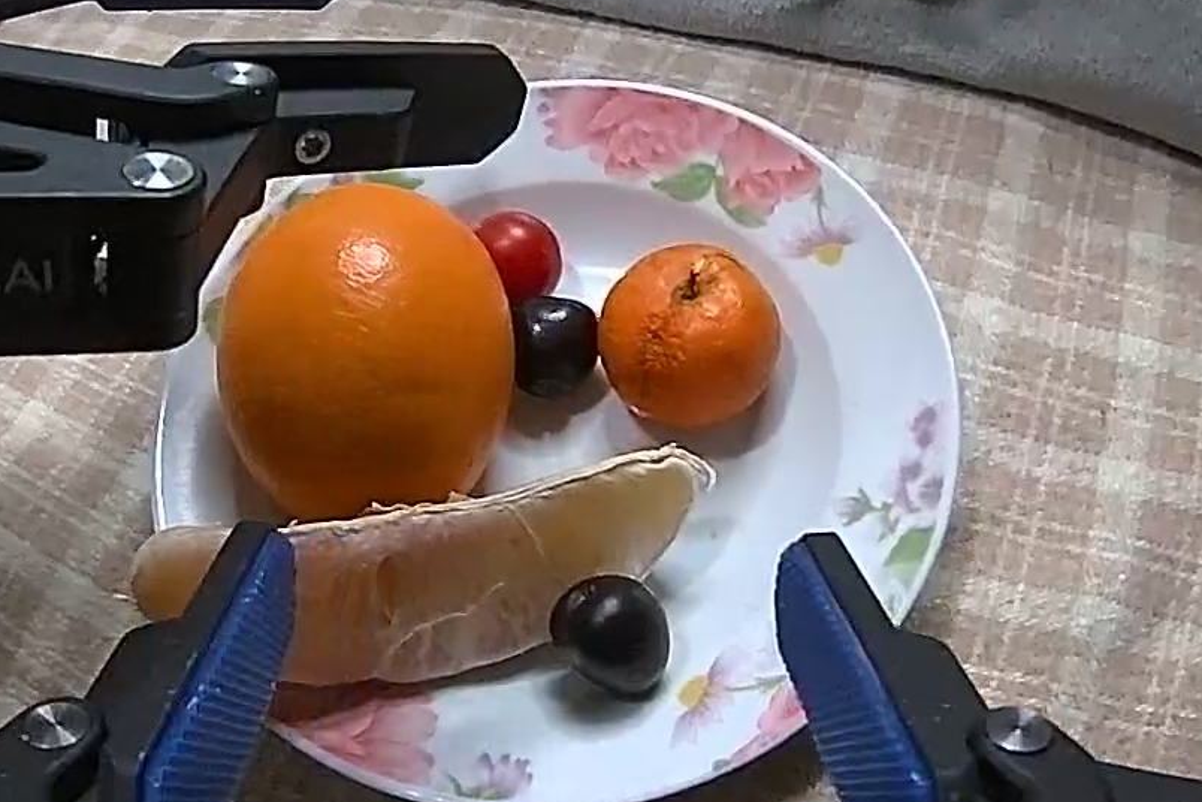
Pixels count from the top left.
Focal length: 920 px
**For my lab report, what is the width of the smaller orange fruit seen at <689, 340>? Roughly is fine. Reply in plain English.**
Somewhere near 4 centimetres.

**In the actual world, the floral white plate seen at <848, 440> is how far from the smaller orange fruit seen at <689, 340>? Roughly is fine. Reply in plain English.**
4 centimetres or so.

**What distance separates the smaller orange fruit seen at <689, 340> from the camera? Roughly is fine. Reply in plain English.**
About 19 centimetres.

**What's the camera depth reading for the large orange seen at <367, 319>? Roughly is fine. Reply in plain English.**
Looks like 17 centimetres.

